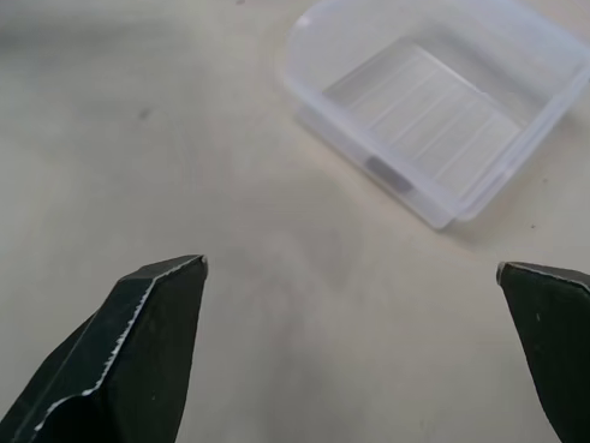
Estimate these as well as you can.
What's the camera's distance to the point at (246, 163)? Reply in plain English. Relative to the camera, the point at (246, 163) sits at a depth of 21.3 cm.
Please report the distance between the lens and the point at (154, 109). Reply in plain English. Judging by eye, the point at (154, 109) is 22.0 cm from the camera.
How far does the point at (339, 238) lie from the point of view of this shot? Reply in plain English. Measured from the camera, the point at (339, 238) is 20.0 cm away.
For this image, is the point at (412, 21) less than 60 cm away from the camera? Yes.
Does the camera see the point at (186, 295) from a shorter distance than the point at (412, 144)? Yes.
i need the depth for the point at (125, 124)
Reply in plain English. The point at (125, 124) sits 21.3 cm from the camera.
Checking: how far is the point at (186, 295) from the point at (125, 124)? Reply in plain English. The 3D distance between the point at (186, 295) and the point at (125, 124) comes to 14.6 cm.
